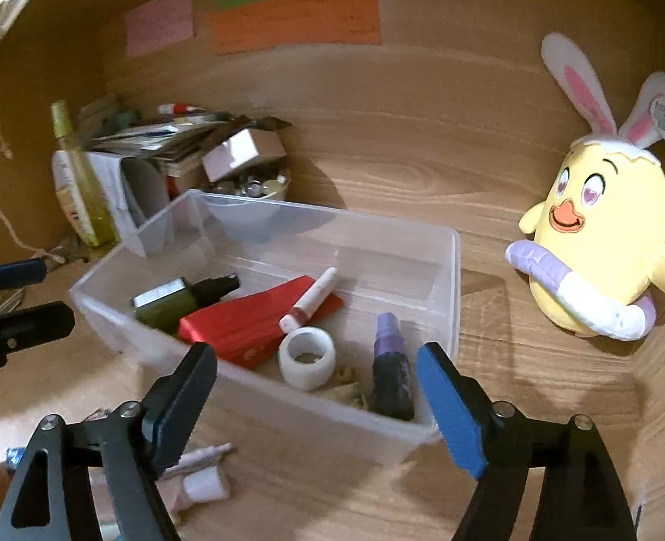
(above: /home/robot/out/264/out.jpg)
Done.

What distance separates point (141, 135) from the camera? 28.1 cm.
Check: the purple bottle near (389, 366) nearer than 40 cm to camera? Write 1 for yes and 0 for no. 1
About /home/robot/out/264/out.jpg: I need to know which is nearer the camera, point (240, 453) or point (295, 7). Point (240, 453).
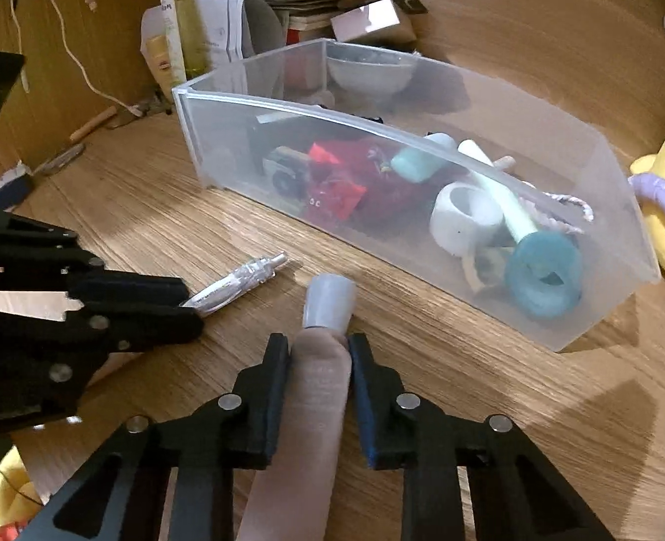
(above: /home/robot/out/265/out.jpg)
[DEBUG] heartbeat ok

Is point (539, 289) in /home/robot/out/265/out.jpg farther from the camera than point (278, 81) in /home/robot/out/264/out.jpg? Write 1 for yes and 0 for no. 0
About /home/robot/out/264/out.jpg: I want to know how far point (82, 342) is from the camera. 22.2 cm.
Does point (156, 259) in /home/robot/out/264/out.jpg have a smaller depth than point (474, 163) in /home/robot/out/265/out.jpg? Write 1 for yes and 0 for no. 0
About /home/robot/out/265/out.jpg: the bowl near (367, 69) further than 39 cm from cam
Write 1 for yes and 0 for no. 0
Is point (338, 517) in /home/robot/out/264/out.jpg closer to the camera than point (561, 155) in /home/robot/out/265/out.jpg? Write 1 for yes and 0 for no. 1
